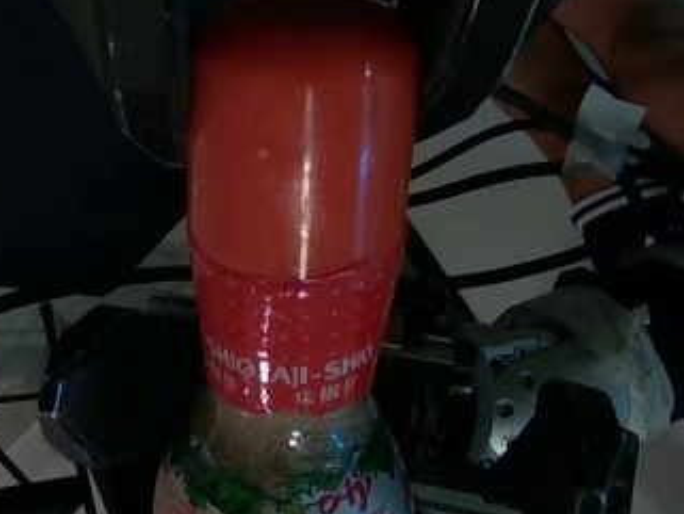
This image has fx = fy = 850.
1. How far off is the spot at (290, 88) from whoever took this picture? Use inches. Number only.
3.3
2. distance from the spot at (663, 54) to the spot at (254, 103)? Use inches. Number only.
36.7
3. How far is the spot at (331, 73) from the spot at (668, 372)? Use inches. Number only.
10.1
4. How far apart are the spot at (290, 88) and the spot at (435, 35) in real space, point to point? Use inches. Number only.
0.6
